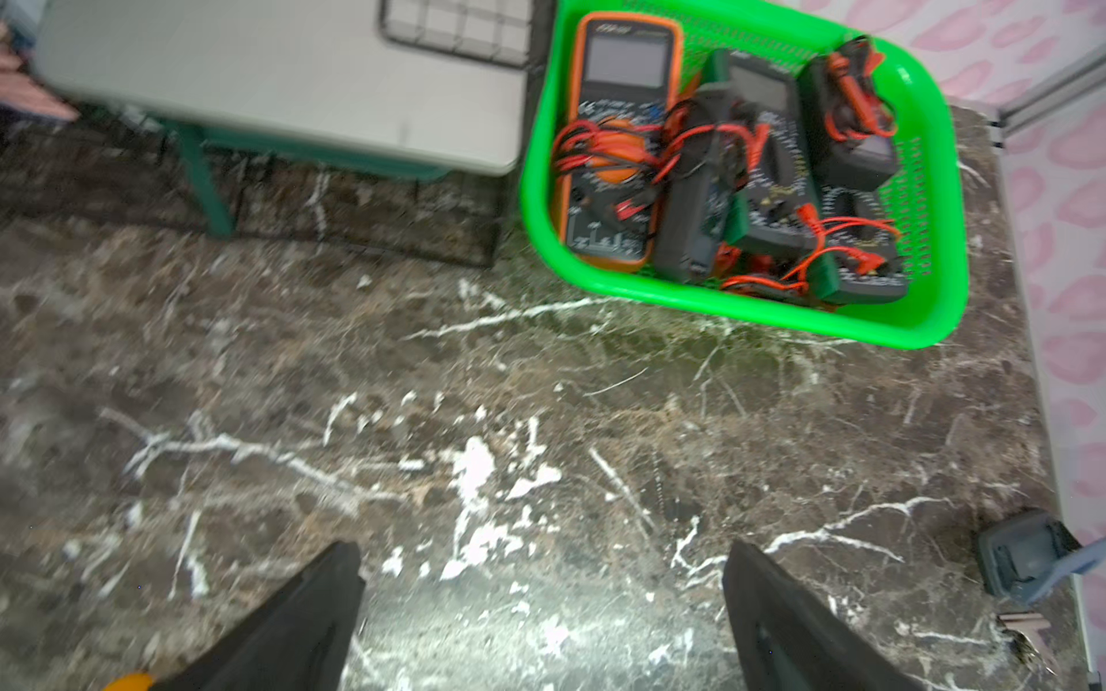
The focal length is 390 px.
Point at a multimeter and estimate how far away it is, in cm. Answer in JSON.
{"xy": [766, 228], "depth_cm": 29.0}
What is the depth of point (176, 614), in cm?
27.3
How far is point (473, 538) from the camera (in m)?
0.31
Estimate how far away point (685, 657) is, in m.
0.33
